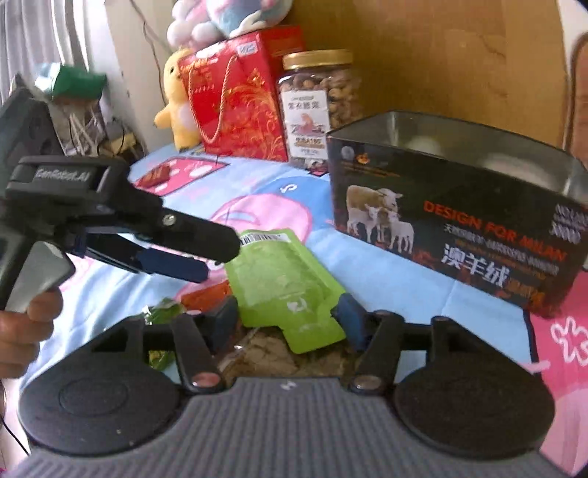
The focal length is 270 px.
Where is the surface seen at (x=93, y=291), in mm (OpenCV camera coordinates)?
(-198, 57, 227)

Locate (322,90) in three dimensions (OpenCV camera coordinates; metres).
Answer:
(0.041, -0.164, 0.277)

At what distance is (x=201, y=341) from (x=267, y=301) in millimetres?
85

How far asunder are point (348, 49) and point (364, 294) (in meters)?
0.363

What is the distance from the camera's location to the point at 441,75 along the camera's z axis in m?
0.278

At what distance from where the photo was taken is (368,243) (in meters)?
0.210

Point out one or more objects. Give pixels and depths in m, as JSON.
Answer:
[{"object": "black open-top box", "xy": [456, 228], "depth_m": 0.145}, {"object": "brownish snack bag", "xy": [279, 359], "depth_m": 0.132}, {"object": "small green wrapper", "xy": [162, 313], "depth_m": 0.172}]

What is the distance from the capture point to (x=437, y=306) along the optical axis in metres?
0.150

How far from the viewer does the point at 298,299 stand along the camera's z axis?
0.150 metres

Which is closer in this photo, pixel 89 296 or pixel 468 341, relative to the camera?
pixel 468 341

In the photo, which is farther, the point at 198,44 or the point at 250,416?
the point at 198,44

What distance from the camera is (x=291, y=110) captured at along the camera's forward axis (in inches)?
12.22

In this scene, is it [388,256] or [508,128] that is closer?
[388,256]

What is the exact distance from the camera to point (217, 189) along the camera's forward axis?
34.5 centimetres

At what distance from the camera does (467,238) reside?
14.2 cm

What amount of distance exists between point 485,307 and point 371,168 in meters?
0.120

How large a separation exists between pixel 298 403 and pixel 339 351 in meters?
0.085

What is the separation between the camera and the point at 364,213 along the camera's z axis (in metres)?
0.197
